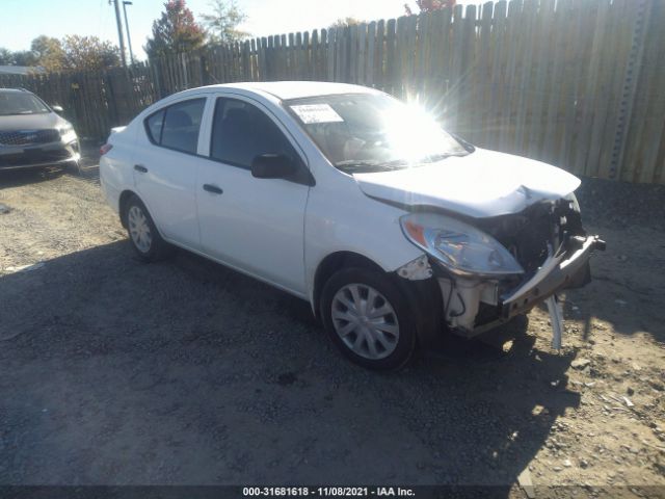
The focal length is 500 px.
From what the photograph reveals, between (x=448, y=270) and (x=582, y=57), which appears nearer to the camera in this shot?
(x=448, y=270)

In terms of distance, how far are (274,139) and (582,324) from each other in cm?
270

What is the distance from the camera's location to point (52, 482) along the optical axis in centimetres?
245

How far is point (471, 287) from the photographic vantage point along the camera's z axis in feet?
9.01

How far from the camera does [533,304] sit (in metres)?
2.92

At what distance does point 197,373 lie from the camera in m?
3.32

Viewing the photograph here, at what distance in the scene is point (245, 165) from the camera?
3.81 metres

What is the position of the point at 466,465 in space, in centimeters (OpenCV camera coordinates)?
(67, 109, 251)

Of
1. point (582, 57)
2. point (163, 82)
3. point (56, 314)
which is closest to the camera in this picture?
point (56, 314)

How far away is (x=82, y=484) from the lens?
95.5 inches

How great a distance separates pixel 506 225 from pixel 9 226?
257 inches

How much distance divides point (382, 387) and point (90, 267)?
3569mm

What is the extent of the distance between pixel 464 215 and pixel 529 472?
53.1 inches

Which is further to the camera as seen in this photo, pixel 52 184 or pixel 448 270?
pixel 52 184

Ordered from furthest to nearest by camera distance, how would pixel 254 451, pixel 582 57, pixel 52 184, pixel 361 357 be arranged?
pixel 52 184, pixel 582 57, pixel 361 357, pixel 254 451

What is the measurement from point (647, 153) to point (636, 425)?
4.59 metres

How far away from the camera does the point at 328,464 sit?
99.7 inches

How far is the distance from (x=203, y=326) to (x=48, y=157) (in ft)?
24.0

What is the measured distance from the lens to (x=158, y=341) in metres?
3.73

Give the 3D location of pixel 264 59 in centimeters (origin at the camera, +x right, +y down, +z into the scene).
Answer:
(-144, -403, 1056)

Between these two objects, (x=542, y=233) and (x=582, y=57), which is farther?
(x=582, y=57)

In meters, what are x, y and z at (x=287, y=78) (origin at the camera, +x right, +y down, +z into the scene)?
(-0.93, -3.51, 10.20)

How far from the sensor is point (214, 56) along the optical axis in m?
11.9
